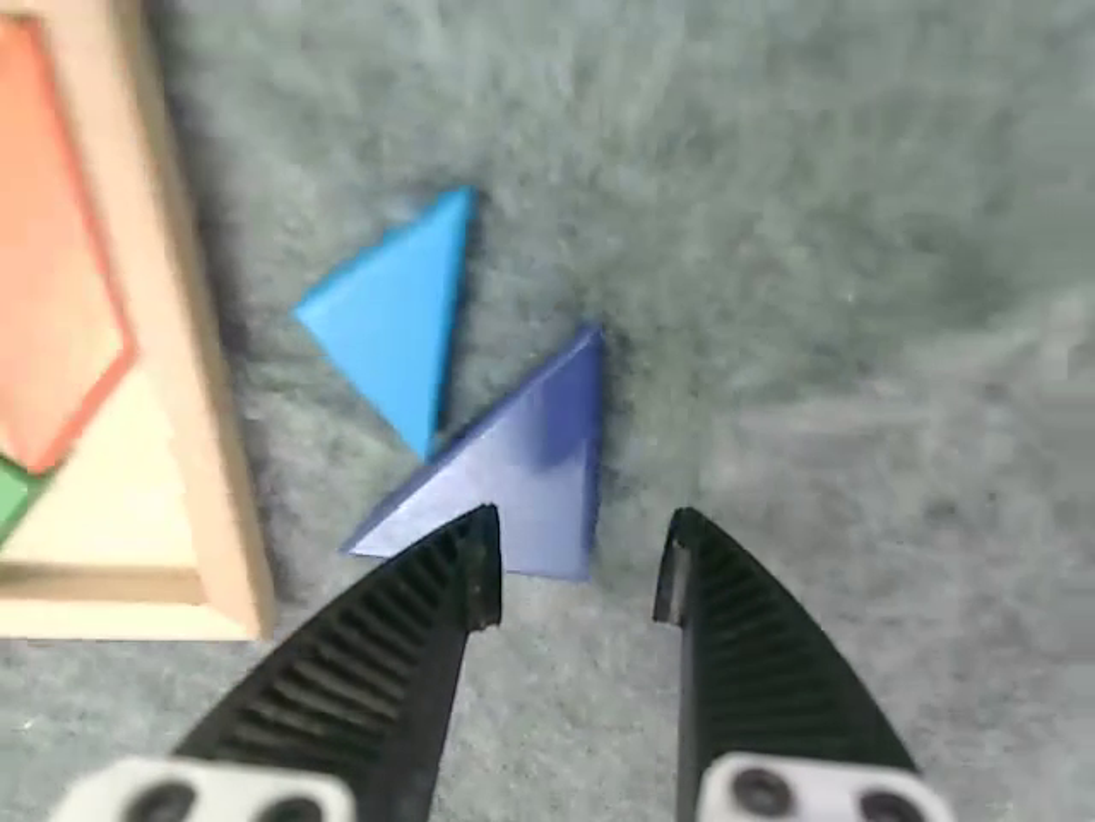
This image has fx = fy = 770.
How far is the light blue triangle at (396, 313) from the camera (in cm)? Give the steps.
Physical size: about 2.4 cm
Endpoints: (304, 298), (452, 323)
Size in pixels = sqrt((452 - 304)^2 + (323 - 298)^2) = 150 px
Distance = focal length * physical size / size in pixels = 770 * 2.4 / 150 = 12.3 cm
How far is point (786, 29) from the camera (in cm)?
10.4
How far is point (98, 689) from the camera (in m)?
0.178
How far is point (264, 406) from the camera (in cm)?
13.9
